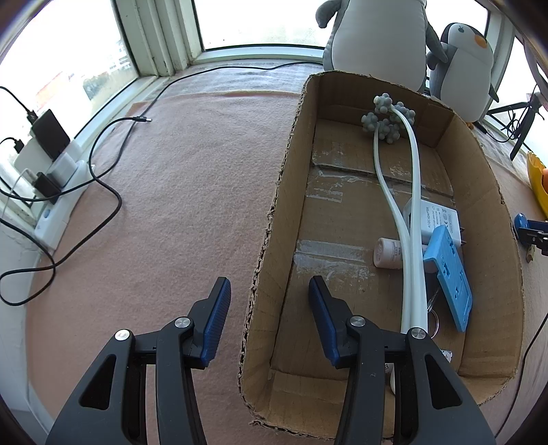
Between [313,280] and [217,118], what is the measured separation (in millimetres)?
217

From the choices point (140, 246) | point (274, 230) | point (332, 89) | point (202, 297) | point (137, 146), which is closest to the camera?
point (274, 230)

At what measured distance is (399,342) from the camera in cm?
6.3

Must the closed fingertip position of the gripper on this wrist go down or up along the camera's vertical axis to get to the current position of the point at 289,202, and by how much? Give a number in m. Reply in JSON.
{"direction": "up", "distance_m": 0.049}

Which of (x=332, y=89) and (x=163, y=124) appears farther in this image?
(x=163, y=124)

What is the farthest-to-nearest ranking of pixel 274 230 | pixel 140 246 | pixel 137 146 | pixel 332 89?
pixel 137 146 > pixel 332 89 > pixel 140 246 > pixel 274 230

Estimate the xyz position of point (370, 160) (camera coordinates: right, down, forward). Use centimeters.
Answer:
(9.5, -6.4, 17.5)

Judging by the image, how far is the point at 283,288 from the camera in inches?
4.80

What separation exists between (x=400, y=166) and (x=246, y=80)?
0.273m

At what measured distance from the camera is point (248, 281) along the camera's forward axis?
0.454ft

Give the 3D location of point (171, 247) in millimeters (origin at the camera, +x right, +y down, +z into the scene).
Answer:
(-77, 15, 153)

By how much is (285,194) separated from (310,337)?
85mm

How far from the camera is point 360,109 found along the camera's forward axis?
0.187m

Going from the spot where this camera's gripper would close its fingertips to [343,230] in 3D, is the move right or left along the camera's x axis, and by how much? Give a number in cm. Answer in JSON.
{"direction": "right", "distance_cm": 5.4}

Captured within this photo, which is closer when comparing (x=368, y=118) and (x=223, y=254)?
(x=223, y=254)

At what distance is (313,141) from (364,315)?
157mm

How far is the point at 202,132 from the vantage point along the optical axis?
21.6 cm

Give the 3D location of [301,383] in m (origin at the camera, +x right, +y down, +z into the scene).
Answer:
(0.019, 0.092, 0.099)

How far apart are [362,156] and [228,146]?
132 millimetres

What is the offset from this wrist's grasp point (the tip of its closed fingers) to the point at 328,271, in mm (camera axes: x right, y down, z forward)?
(39, -6, 3)

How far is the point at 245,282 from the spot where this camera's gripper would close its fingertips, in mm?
18

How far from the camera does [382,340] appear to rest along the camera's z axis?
2.42 inches

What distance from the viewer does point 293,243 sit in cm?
13.4

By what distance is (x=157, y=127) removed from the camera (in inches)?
9.28

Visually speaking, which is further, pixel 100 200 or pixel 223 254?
pixel 100 200

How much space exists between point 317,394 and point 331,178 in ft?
0.527

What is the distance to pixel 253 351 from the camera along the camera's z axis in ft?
0.233
